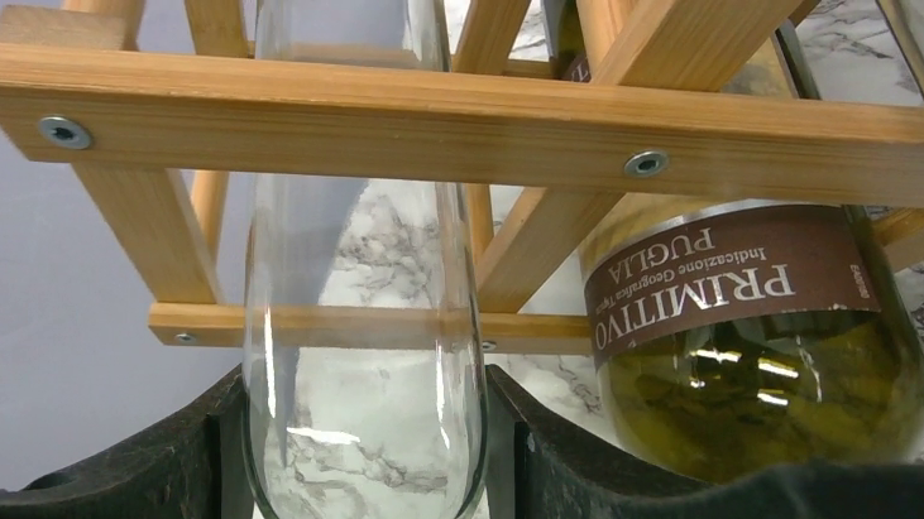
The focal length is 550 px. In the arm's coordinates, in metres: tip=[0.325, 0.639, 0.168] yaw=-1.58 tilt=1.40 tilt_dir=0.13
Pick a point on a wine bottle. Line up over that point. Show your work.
Wine bottle: pixel (761, 371)
Spot straight below the gripper: (375, 376)
Error right in the image ≈ 0.083 m
Error up in the image ≈ -0.008 m
Image right, in the arm's axes = (cos(yaw), sin(yaw)) = (cos(-1.58), sin(-1.58)) = (-0.009, -1.000)
Image up, in the arm's axes = (-sin(yaw), cos(yaw)) = (1.000, -0.009)
Move = error right × image right + error up × image up = 0.083 × (-0.009, -1.000) + (-0.008) × (1.000, -0.009) = (-0.009, -0.083) m
New position = tip + move = (0.325, 0.639) + (-0.009, -0.083) = (0.316, 0.556) m
Length of the move = √((-0.009)² + (-0.083)²) = 0.083 m
Lined up before the move (within 0.02 m)? 0.083 ≥ 0.02, so no
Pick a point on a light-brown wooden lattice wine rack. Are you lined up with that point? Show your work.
Light-brown wooden lattice wine rack: pixel (173, 113)
Spot straight below the gripper: (375, 376)
Error right in the image ≈ 0.026 m, after correcting for the viewing angle (in raw pixels, the point is left of the landing spot)
Error up in the image ≈ 0.016 m
Image right, in the arm's axes = (cos(yaw), sin(yaw)) = (cos(-1.58), sin(-1.58)) = (-0.009, -1.000)
Image up, in the arm's axes = (-sin(yaw), cos(yaw)) = (1.000, -0.009)
Move = error right × image right + error up × image up = 0.026 × (-0.009, -1.000) + 0.016 × (1.000, -0.009) = (0.016, -0.026) m
New position = tip + move = (0.325, 0.639) + (0.016, -0.026) = (0.341, 0.613) m
Length of the move = √(0.016² + (-0.026)²) = 0.031 m
Lined up (within 0.02 m)? 0.031 ≥ 0.02, so no
